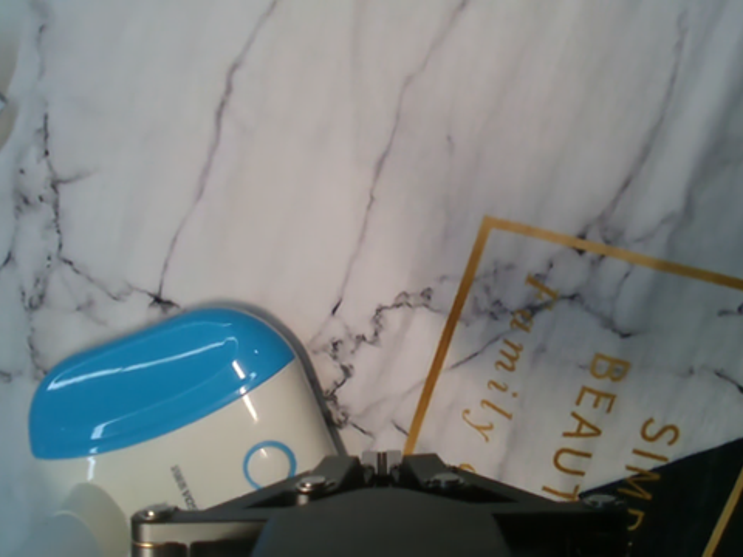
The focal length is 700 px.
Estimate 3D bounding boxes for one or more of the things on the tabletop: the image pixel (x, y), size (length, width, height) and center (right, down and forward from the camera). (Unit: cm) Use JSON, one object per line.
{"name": "blue and white device", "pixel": [202, 409], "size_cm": [15.1, 9.4, 3.4], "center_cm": [-10.5, 7.1, 37.9]}

